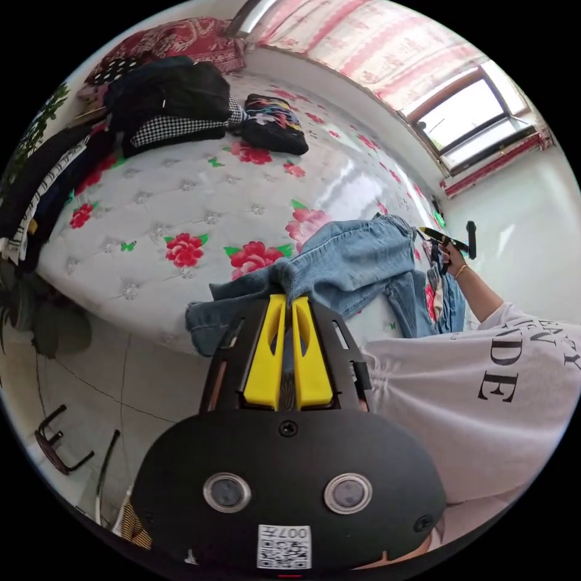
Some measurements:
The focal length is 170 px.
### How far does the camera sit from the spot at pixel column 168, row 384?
85.6 cm.

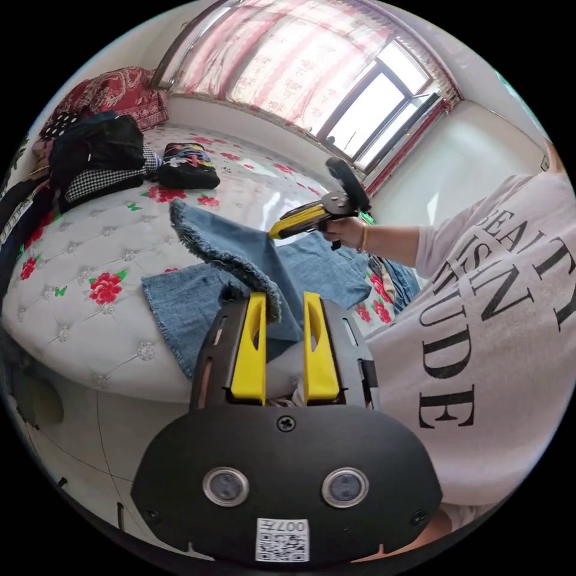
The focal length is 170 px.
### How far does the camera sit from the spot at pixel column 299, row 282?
54.5 cm.

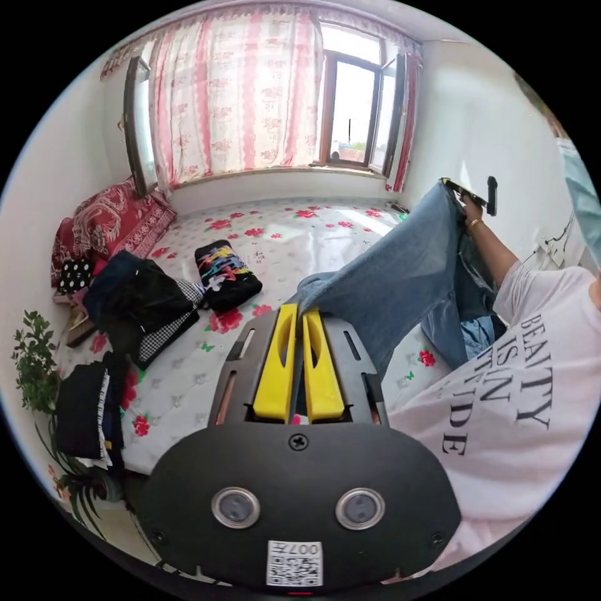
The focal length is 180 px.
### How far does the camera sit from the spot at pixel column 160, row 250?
116.4 cm.

